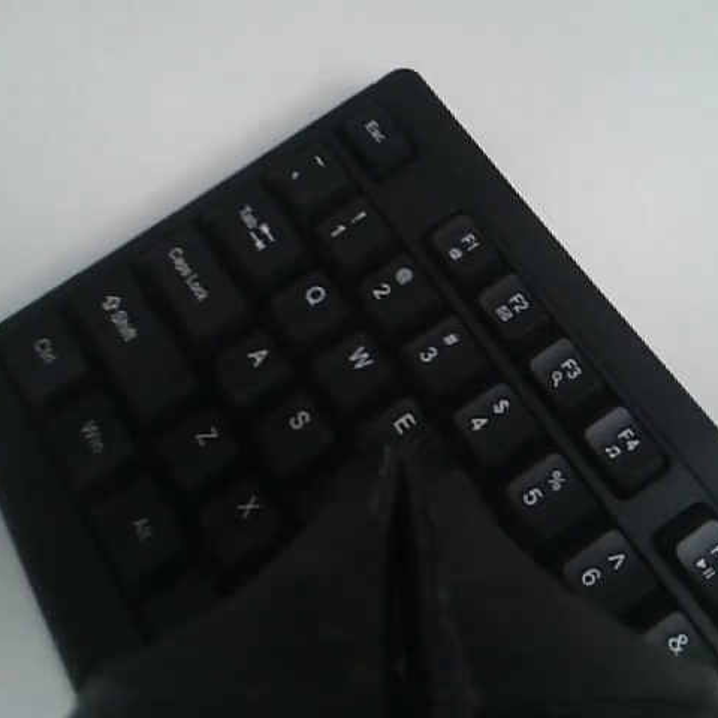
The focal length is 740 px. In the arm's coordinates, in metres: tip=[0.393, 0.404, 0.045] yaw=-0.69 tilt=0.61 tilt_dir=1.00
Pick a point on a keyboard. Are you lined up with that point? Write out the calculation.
Keyboard: pixel (365, 283)
Where the gripper would land if lowered straight down: (406, 531)
Gap right in the picture ≈ -0.010 m
Gap up in the picture ≈ 0.055 m
Picture right, in the arm's axes = (cos(yaw), sin(yaw)) = (cos(-0.69), sin(-0.69)) = (0.771, -0.637)
Picture up, in the arm's axes = (-sin(yaw), cos(yaw)) = (0.637, 0.771)
Move = gap right × picture right + gap up × picture up = -0.010 × (0.771, -0.637) + 0.055 × (0.637, 0.771) = (0.027, 0.049) m
New position = tip + move = (0.393, 0.404) + (0.027, 0.049) = (0.420, 0.453) m
Distance to move = √(0.027² + 0.049²) = 0.056 m
Lined up (within 0.02 m)? 0.056 ≥ 0.02, so no
